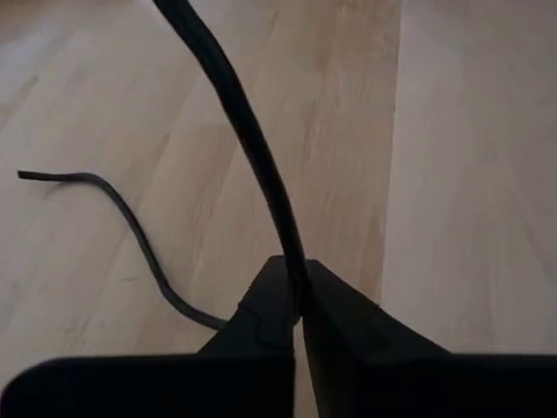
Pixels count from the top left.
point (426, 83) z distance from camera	22.6 cm
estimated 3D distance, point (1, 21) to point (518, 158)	43.5 cm
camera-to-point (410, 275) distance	16.7 cm
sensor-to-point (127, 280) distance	18.3 cm
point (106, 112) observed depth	25.1 cm
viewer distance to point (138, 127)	23.9 cm
